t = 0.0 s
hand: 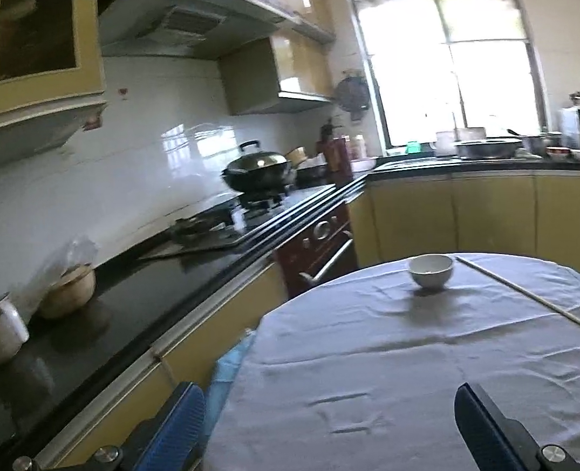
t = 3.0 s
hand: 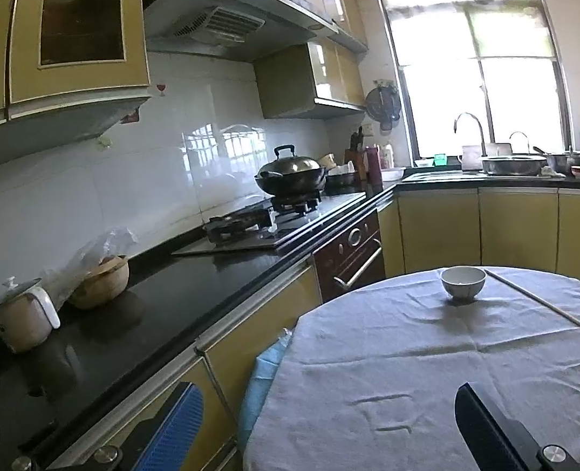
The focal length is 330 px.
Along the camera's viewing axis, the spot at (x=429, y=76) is 1916 millimeters out.
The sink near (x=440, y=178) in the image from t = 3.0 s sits 1615 millimeters from the camera.
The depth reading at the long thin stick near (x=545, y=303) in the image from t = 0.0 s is 512 millimeters.
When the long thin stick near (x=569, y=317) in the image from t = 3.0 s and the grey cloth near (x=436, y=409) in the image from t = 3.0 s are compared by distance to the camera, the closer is the grey cloth.
